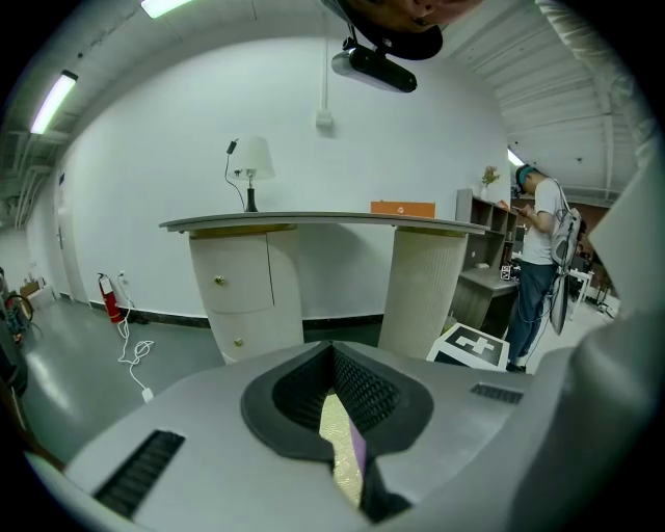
Query: Work out how far the white counter at (242, 275) is from the point at (196, 236).
Result: Somewhere around 17.4 cm.
Query: I'd like to know the distance between the point at (250, 166) and the point at (284, 175).
Result: It's about 26.4 cm.
Query: For my depth test, please say which of the point at (411, 140) and the white counter at (242, 275) is the farther object.
Result: The farther one is the point at (411, 140).
Query: the depth at the point at (345, 265)?
Result: 95.1 cm, roughly.
Query: In this photo, does the point at (284, 175) lie less than 100 cm from the point the shot was taken from? Reply YES or NO.
Result: YES
Query: How far is the point at (250, 166) from where the picture was taken?
Result: 53.5 cm, roughly.
